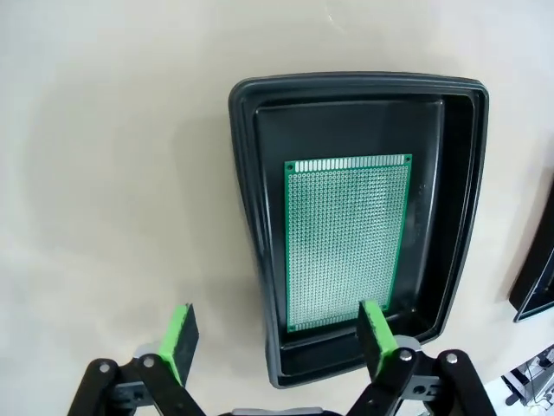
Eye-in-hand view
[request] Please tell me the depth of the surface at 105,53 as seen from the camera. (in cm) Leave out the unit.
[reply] 12.0
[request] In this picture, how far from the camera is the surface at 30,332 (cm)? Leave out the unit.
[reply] 16.4
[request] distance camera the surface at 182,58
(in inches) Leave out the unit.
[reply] 5.2
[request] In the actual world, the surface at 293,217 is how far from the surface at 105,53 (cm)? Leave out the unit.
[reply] 13.3
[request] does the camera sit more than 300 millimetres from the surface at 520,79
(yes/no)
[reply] No.
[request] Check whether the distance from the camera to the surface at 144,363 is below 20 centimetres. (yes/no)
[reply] Yes.
